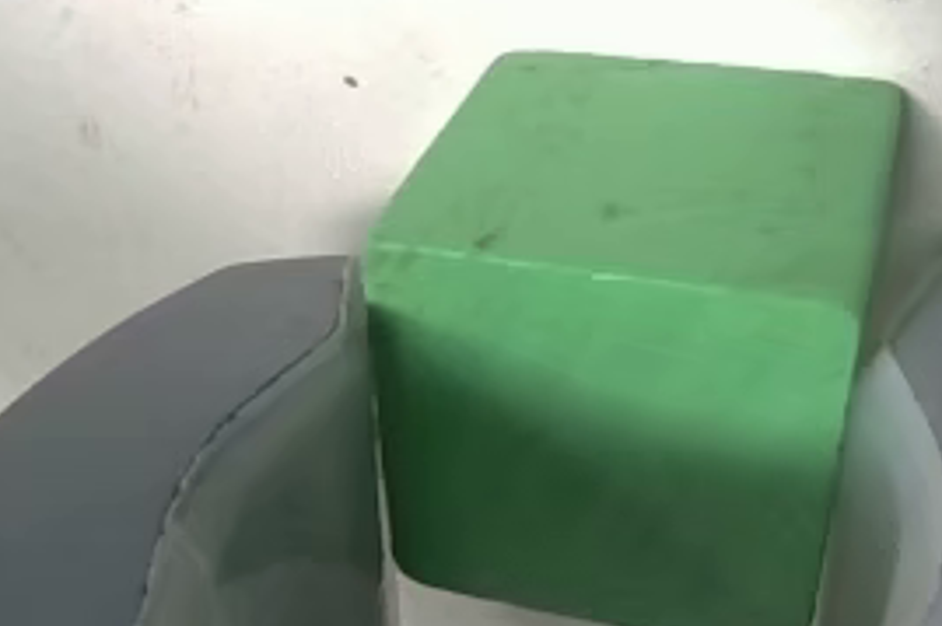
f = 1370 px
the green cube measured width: 38 mm.
